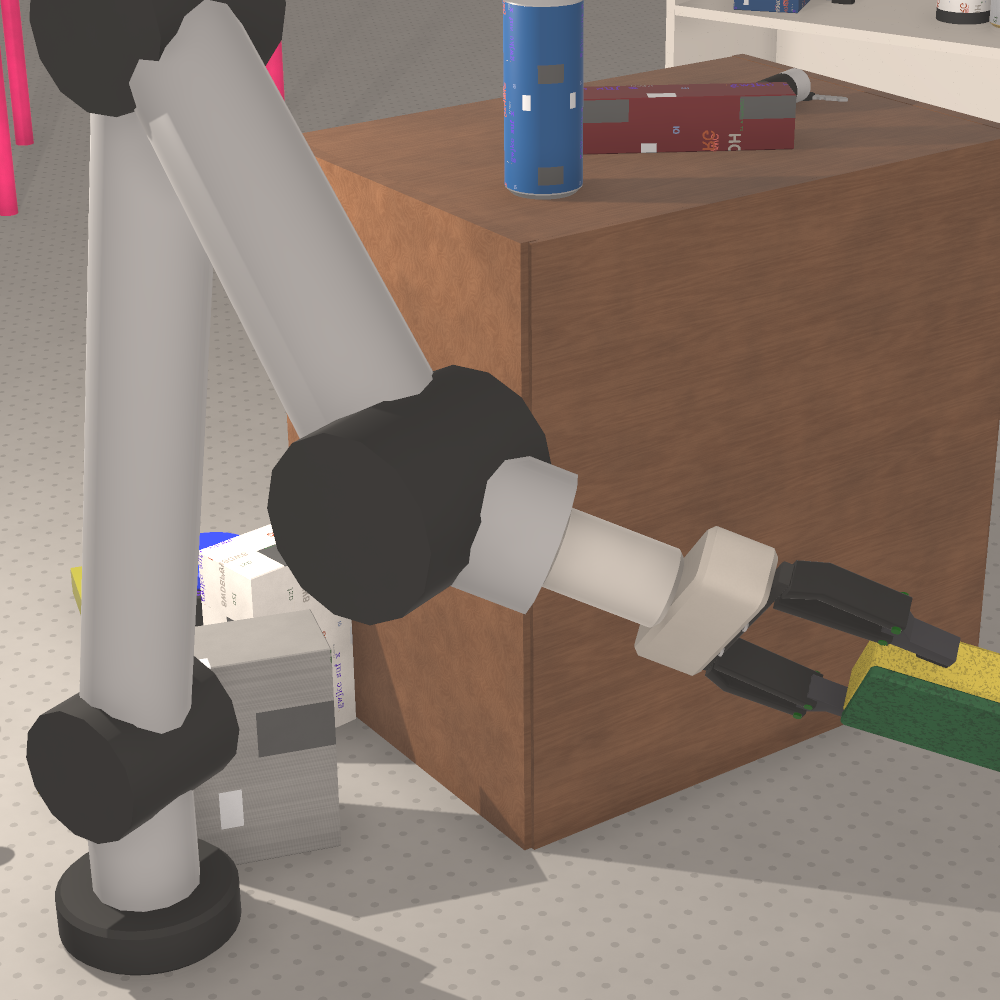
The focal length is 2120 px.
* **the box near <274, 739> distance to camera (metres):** 1.47
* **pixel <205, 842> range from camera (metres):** 1.47
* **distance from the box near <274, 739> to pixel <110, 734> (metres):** 0.18
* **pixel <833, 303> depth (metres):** 1.51
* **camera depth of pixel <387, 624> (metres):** 1.61
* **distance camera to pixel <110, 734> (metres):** 1.32
